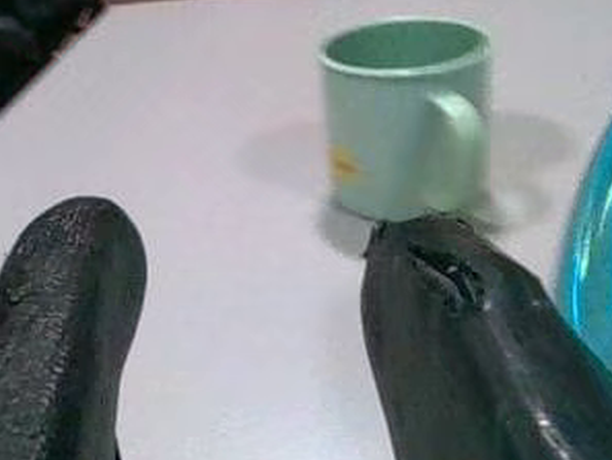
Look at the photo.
Looking at this photo, would you say point (528, 130) is nearer to the camera than point (433, 85)?
=> no
Point (460, 320) or the mug at (406, 116): which one is nearer the camera?
=> point (460, 320)
distance from point (380, 155) to the mug at (406, 116)?
=> roughly 2.3 centimetres
For this image, determine the depth of point (380, 155).
=> roughly 40.5 centimetres
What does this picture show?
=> A pale green mug stands on a light-coloured surface in front of two dark gripper fingers, with part of a shiny blue object at the right edge.
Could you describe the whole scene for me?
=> Two black gripper fingers reach in from the bottom of the view over a pale, smooth surface, and the right one looks worn or torn near its tip. Beyond them is a light green mug with a small yellow-orange mark on its side. A glossy blue object is partly visible at the right edge, and something dark fills the top left corner.
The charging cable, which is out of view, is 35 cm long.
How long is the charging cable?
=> 35 cm
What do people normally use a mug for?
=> It is used for drinking beverages such as tea or coffee.
